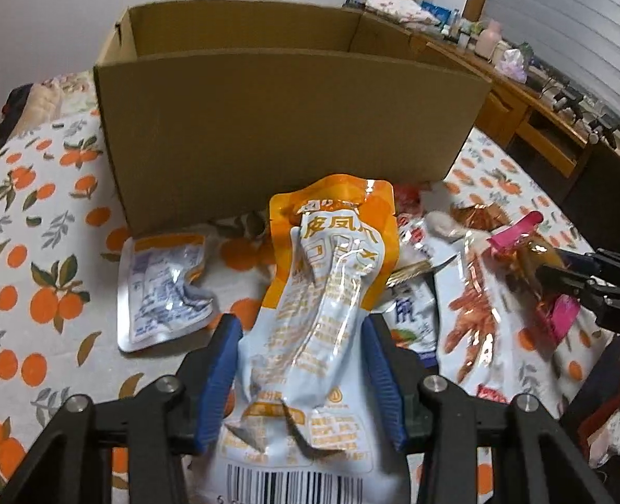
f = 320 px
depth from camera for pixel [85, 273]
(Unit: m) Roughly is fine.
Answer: about 0.18 m
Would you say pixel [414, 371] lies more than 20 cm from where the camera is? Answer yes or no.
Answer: no
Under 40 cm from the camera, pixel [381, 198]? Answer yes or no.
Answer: yes
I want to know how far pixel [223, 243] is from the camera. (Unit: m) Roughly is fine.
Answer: about 0.21 m
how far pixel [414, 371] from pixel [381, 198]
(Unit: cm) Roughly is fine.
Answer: about 9 cm
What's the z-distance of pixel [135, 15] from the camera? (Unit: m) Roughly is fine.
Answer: about 0.24 m
